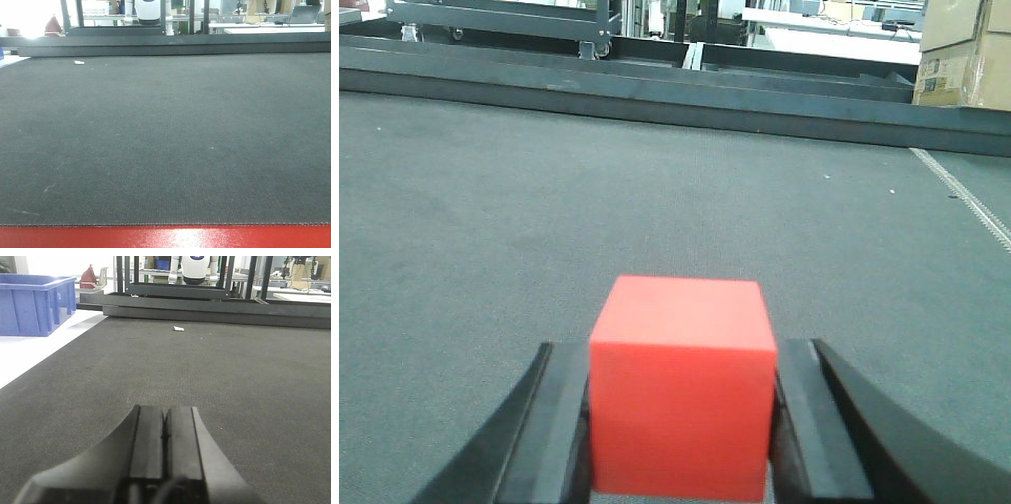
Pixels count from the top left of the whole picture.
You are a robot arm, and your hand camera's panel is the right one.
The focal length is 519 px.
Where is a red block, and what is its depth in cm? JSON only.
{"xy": [682, 362], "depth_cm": 9.0}
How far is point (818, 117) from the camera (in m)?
0.903
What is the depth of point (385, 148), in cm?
73.9
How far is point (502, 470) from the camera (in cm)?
7.2
